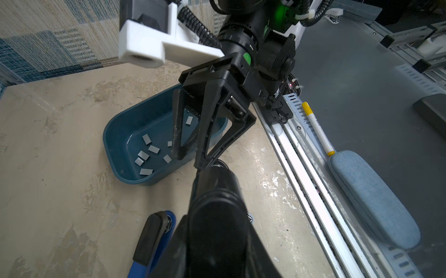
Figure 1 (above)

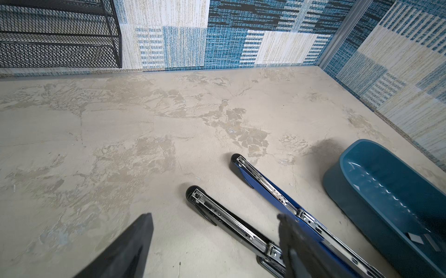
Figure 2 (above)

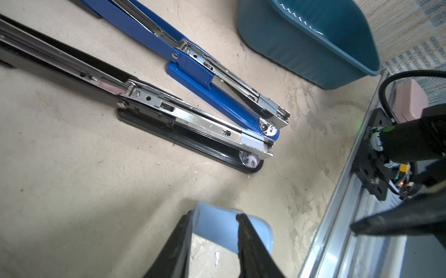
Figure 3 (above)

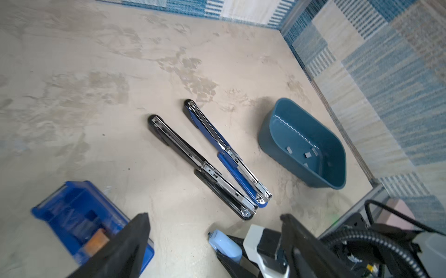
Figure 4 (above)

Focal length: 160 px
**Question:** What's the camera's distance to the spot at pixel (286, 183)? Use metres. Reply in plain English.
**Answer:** I'd estimate 0.406 m.

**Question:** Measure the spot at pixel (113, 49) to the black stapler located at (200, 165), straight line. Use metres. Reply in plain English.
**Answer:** I get 0.335 m.

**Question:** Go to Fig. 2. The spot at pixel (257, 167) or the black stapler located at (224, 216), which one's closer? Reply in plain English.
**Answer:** Should be the black stapler located at (224, 216).

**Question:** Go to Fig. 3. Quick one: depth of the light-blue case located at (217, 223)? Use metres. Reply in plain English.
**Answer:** 0.109 m or so.

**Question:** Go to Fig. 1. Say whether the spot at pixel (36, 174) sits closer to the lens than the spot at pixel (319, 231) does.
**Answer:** nope

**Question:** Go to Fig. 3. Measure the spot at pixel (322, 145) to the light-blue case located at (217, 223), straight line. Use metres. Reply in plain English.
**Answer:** I get 0.212 m.

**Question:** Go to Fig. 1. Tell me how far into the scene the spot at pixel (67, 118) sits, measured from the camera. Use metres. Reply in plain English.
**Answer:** Its depth is about 0.425 m.

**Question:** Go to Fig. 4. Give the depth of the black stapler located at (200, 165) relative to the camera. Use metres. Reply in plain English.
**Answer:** Its depth is about 0.316 m.

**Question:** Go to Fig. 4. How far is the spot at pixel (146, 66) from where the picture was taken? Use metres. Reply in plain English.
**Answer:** Approximately 0.390 m.

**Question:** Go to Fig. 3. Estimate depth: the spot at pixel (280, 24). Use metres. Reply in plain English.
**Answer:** About 0.181 m from the camera.

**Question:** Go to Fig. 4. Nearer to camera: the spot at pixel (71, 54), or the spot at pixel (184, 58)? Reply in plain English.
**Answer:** The spot at pixel (71, 54), it seems.

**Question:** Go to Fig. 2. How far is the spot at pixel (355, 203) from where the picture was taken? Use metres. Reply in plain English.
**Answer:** Its depth is about 0.264 m.

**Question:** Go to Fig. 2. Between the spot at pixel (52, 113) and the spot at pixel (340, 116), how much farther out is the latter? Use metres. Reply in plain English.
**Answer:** 0.171 m.

